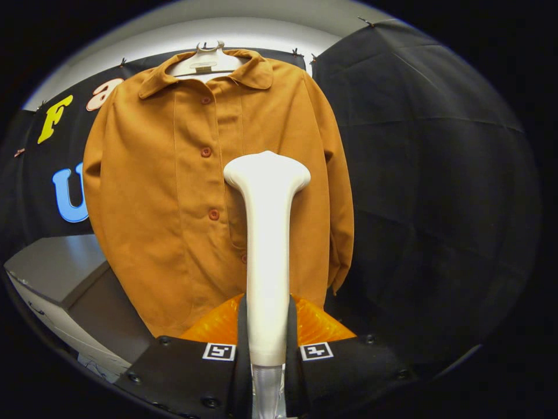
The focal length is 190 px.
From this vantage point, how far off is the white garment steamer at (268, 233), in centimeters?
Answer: Maybe 13.3 centimeters.
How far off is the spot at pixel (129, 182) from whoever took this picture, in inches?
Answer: 8.5 inches.
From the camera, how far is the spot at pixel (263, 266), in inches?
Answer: It's roughly 4.7 inches from the lens.
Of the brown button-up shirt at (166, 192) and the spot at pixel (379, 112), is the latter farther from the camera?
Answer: Yes.
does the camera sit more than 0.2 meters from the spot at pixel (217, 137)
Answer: Yes.
